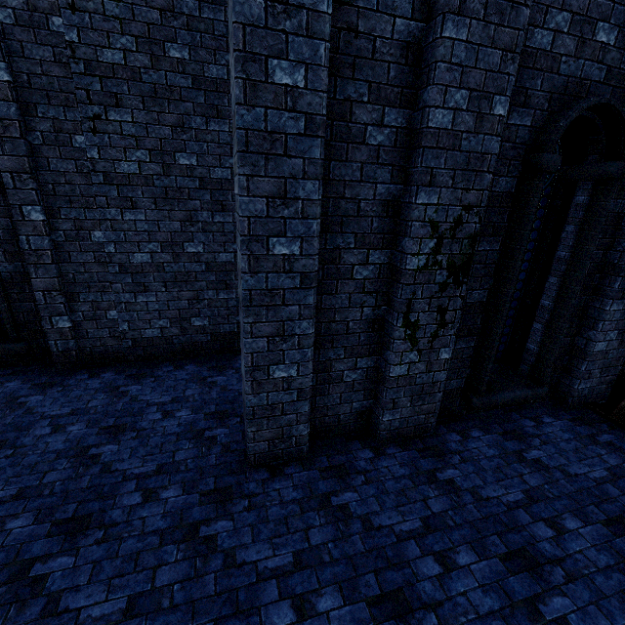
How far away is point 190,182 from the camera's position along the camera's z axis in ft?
18.6

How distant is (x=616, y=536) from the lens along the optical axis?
3.52 metres

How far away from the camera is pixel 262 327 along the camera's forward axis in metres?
3.49

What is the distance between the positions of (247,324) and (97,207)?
4.11 m

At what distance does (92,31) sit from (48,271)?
3.82m

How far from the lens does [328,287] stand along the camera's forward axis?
386 centimetres

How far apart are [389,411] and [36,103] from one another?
7.02 m

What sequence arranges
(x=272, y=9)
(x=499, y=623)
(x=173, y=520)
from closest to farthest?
1. (x=272, y=9)
2. (x=499, y=623)
3. (x=173, y=520)

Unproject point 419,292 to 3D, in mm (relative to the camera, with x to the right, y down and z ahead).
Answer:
(1336, -250, 3904)

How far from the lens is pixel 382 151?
3.46m

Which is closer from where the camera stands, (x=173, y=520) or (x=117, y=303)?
(x=173, y=520)

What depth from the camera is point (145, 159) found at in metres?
5.37

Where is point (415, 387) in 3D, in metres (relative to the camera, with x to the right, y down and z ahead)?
(1.47, 1.07, 4.46)

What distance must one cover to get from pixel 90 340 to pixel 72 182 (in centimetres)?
290

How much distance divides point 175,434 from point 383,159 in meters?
4.68

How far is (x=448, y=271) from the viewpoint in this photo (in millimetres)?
3916

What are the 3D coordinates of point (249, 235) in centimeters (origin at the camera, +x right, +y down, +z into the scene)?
(-63, -76, 311)

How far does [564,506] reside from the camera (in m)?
3.85

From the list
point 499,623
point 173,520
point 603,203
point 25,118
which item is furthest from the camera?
point 25,118

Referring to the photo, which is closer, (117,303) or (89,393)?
(89,393)

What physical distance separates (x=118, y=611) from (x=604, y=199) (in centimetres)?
717

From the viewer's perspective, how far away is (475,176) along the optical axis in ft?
11.6

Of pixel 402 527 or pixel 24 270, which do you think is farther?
pixel 24 270
